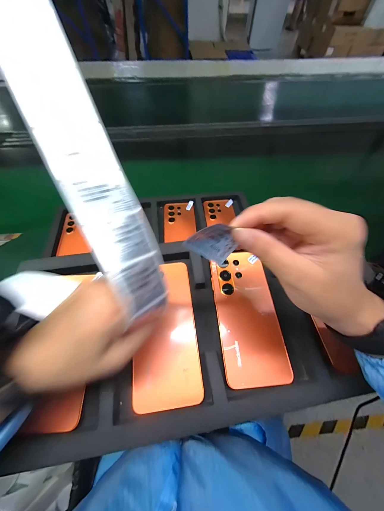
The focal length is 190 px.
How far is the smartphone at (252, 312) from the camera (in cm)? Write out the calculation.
Opposite edges: (240, 251), (261, 388)
True span parallel to the image plane ≈ 18.2 cm
Apparent span = √((261 − 240)² + (388 − 251)²) = 139 px
Depth = focal length × true span ÷ apparent span = 190 × 18.2 ÷ 139 = 24.9 cm
